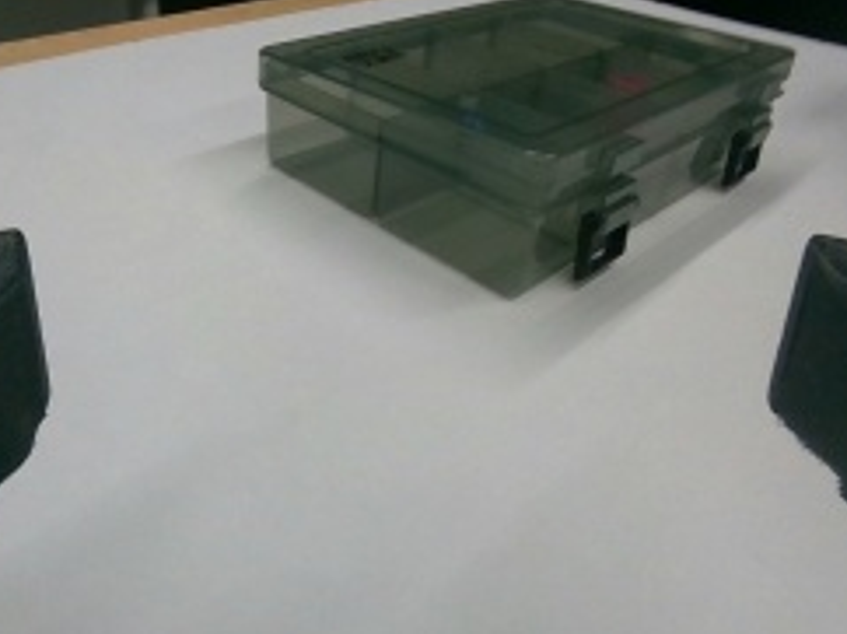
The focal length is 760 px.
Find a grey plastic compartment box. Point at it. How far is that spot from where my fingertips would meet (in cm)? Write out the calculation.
Where the fingertips would meet: at (421, 308), depth ≈ 11.2 cm
Grey plastic compartment box: at (509, 169), depth ≈ 22.6 cm
Ahead = object depth - fingertip depth = 22.6 - 11.2 = 11.4 cm
Right of the fingertips ≈ 3.6 cm
Down from the fingertips ≈ -3.9 cm
Total distance = √(ahead² + right² + down²) = √(11.4² + 3.6² + (-3.9)²) = 12.6 cm
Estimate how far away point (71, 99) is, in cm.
35.8
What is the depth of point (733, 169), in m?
0.322
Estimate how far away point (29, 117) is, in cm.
33.7
